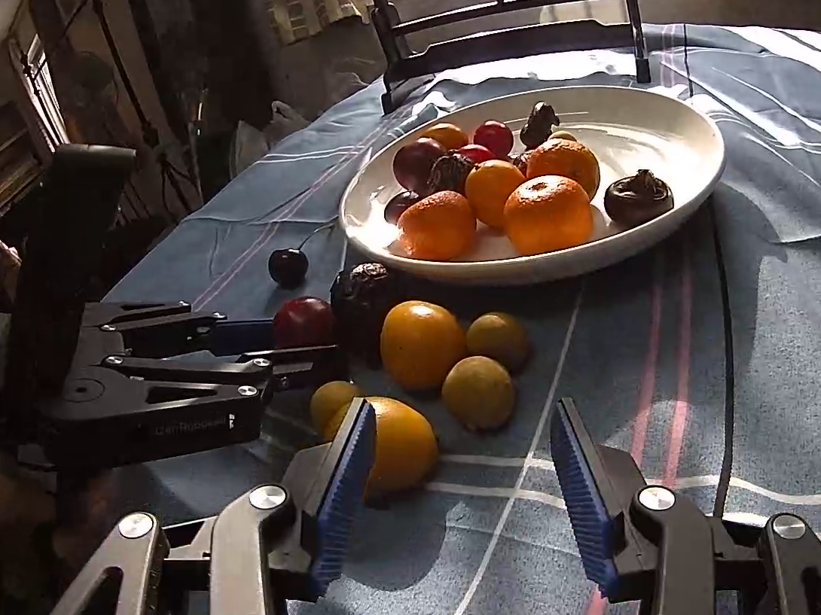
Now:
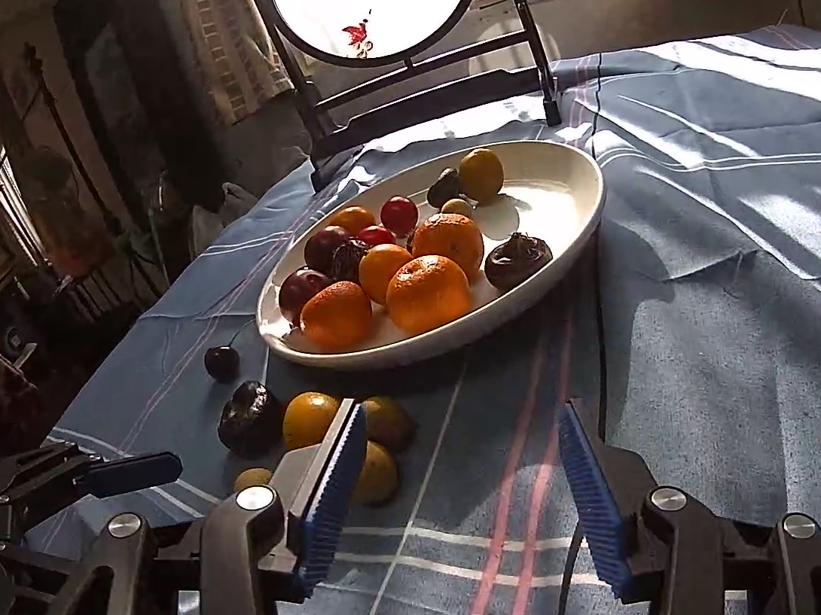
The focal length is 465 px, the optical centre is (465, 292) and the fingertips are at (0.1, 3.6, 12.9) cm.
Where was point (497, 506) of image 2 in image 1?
[631, 440]
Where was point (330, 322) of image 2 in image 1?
[434, 231]
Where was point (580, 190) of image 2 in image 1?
[697, 142]
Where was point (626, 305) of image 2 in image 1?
[747, 257]
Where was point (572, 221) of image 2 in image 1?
[694, 168]
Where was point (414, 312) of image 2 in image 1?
[539, 229]
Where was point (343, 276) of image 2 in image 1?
[446, 187]
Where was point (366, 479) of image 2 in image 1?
[482, 404]
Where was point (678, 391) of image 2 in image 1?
[810, 343]
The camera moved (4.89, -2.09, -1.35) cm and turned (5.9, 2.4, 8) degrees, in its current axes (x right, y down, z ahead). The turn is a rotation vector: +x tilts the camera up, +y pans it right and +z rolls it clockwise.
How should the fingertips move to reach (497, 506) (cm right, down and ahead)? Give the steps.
In image 1: (631, 440)
Lens distortion: too large to triangulate
Depth ≈ 16.4 cm
Right of the camera ≈ 1.2 cm
Down from the camera ≈ 8.2 cm
From the fingertips = (right, down, depth) - fingertips = (1.2, 8.2, 16.4) - (0.1, 3.6, 12.9) = (1.1, 4.6, 3.5) cm
Is that point where the fingertips would close? no
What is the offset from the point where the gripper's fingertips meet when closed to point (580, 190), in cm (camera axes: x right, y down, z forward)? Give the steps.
In image 1: (697, 142)
Lens distortion: too large to triangulate
Depth ≈ 29.9 cm
Right of the camera ≈ 7.7 cm
Down from the camera ≈ -6.8 cm
From the fingertips = (right, down, depth) - fingertips = (7.7, -6.8, 29.9) - (0.1, 3.6, 12.9) = (7.6, -10.4, 17.0) cm
Is that point where the fingertips would close? no
